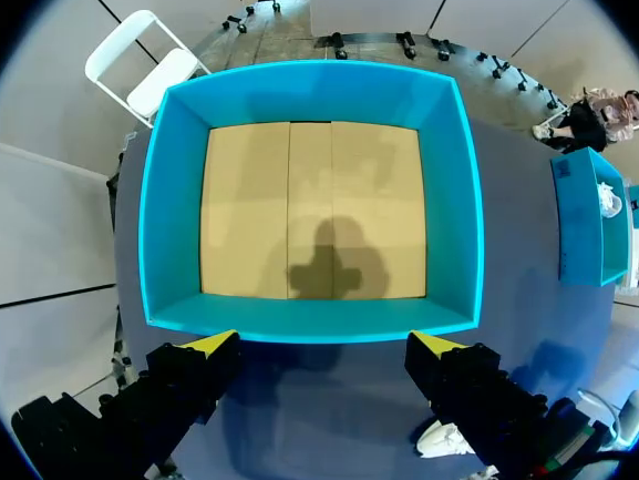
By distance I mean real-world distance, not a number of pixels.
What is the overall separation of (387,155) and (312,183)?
4.92 inches

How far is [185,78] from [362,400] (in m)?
1.322

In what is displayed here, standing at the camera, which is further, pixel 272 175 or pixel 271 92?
pixel 272 175

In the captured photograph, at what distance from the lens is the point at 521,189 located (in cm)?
34.1

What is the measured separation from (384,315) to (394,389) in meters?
0.200

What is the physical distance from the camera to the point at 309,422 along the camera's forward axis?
0.335 metres

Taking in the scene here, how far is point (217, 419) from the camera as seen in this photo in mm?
338

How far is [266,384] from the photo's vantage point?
0.338 meters

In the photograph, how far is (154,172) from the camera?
0.222m

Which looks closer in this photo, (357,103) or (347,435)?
(357,103)

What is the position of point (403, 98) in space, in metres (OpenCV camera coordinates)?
(0.112, -0.193, 0.260)

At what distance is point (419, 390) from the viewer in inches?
13.15

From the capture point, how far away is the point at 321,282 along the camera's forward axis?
0.337 meters

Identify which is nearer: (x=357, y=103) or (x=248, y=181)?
(x=357, y=103)

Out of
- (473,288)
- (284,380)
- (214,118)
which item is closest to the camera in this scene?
(473,288)

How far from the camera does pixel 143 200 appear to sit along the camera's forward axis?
210 millimetres

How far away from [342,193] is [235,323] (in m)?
0.230

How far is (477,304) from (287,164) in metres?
0.316

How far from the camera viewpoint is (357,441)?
33.1 centimetres

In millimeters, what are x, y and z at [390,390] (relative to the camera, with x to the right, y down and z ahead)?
(123, 263, 335)

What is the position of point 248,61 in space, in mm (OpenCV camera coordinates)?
(-462, -1151, 1135)

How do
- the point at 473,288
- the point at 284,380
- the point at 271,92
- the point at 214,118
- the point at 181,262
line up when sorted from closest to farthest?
the point at 473,288 → the point at 271,92 → the point at 181,262 → the point at 214,118 → the point at 284,380

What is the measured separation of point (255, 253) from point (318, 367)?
8.17 inches
